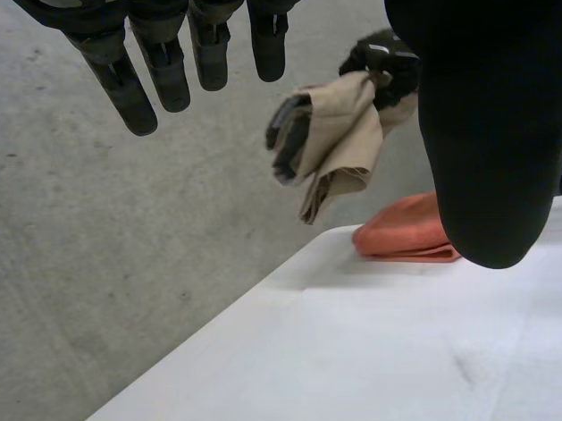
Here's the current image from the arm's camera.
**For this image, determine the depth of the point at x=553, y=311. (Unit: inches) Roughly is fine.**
14 inches

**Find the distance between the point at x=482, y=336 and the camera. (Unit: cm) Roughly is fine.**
37 centimetres

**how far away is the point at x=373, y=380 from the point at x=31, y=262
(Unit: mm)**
528 millimetres

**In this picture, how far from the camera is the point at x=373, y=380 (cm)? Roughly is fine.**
37 centimetres

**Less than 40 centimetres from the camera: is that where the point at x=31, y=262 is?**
no

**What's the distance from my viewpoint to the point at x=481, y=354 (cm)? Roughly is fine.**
34 centimetres

